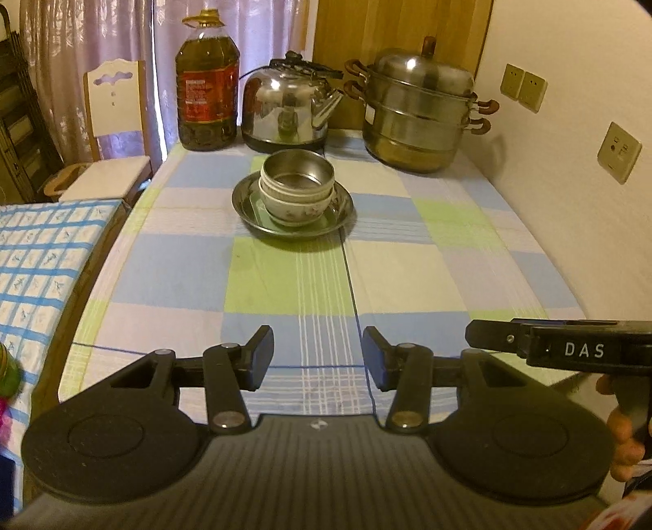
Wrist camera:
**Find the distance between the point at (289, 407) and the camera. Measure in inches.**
The depth is 11.8 in.

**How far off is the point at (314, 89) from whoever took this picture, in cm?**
It's 62.2 cm away.

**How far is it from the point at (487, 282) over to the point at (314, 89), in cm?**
approx 54.8 cm

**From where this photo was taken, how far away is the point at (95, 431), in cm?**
Close to 4.5 cm.

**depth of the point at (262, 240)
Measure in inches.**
19.1 in or so.

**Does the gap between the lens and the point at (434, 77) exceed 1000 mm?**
no

